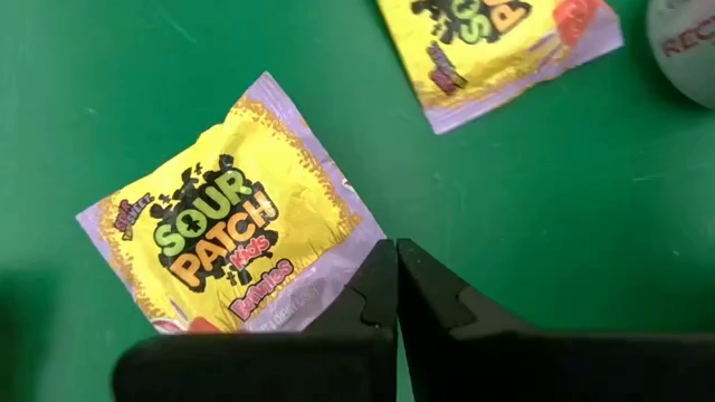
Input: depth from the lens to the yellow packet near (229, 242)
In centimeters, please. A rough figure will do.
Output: 12
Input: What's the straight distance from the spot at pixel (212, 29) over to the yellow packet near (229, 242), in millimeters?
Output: 77
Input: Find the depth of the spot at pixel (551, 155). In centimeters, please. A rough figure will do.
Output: 14
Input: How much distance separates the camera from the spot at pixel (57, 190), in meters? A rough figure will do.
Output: 0.12
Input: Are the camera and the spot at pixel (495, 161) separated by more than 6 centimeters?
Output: yes
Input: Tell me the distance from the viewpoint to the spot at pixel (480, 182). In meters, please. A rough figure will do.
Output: 0.13
